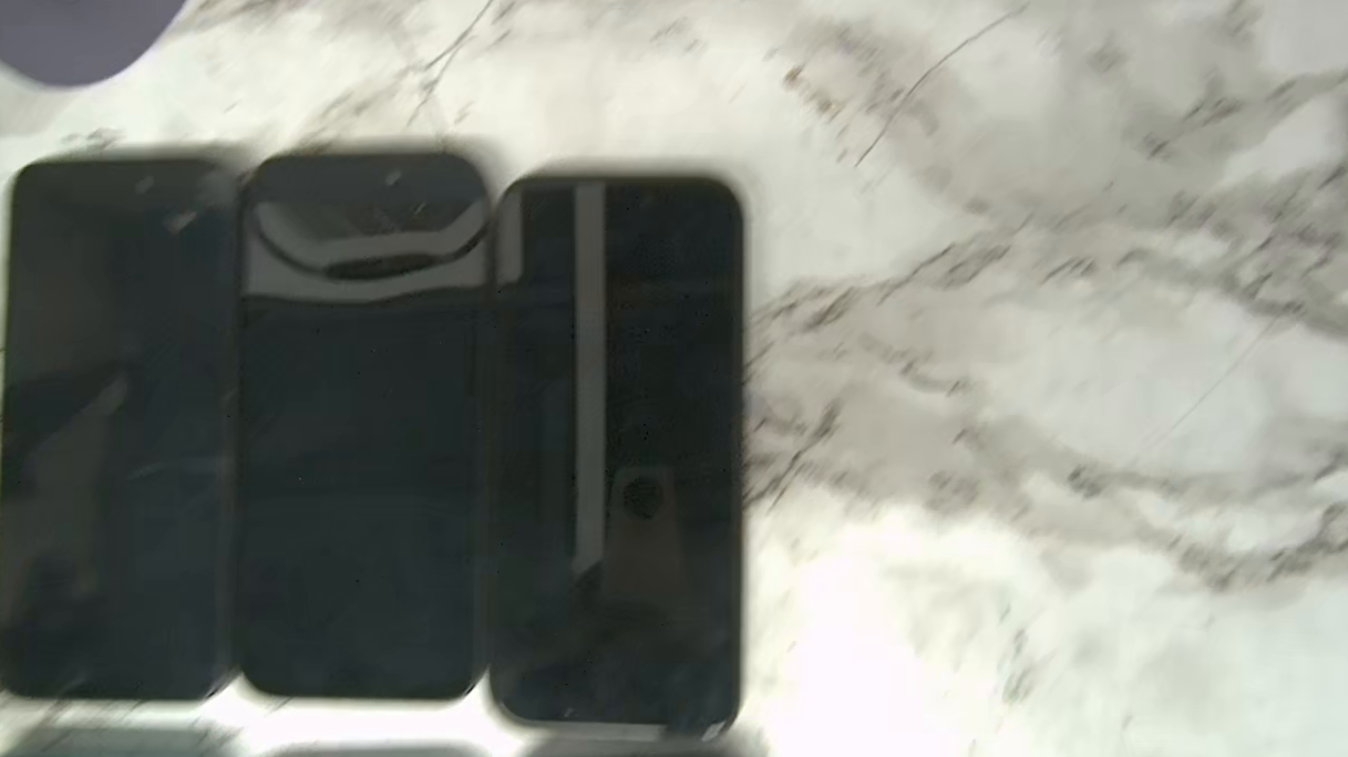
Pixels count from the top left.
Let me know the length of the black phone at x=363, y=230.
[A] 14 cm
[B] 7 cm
A
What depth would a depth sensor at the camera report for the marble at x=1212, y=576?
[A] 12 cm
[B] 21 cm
B
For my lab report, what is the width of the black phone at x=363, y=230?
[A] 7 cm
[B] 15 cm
A
